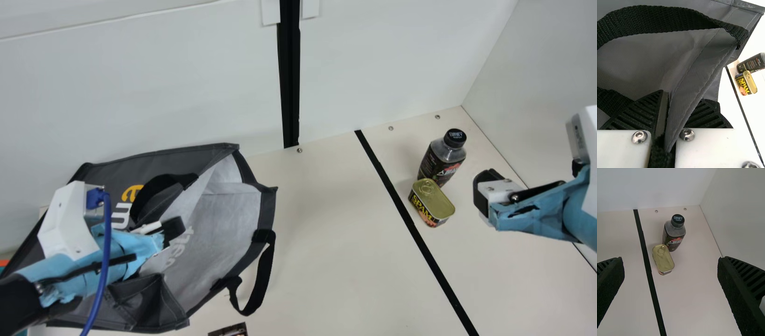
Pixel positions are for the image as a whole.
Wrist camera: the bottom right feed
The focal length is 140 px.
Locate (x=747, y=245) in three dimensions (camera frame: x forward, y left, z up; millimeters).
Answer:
(459, -222, 22)

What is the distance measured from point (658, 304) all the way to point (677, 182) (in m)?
0.461

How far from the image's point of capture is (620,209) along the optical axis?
1.888 ft

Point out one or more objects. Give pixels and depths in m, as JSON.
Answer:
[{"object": "tin", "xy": [663, 259], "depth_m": 0.475}]

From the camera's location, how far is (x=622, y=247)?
51.0cm

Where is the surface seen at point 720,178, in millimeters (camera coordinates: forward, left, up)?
(521, -149, 281)

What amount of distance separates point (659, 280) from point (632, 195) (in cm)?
34.4

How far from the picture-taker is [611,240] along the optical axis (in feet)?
1.681

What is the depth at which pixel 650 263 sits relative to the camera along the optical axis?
0.507 metres

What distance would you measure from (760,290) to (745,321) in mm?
18

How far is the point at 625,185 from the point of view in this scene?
0.483 metres

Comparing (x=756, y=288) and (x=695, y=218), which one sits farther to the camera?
(x=695, y=218)

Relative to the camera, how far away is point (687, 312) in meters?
0.458

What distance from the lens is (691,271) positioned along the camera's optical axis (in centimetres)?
52.8

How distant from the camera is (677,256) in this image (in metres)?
0.544

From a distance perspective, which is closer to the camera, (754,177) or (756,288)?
(756,288)

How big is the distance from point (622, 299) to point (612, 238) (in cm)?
22.7
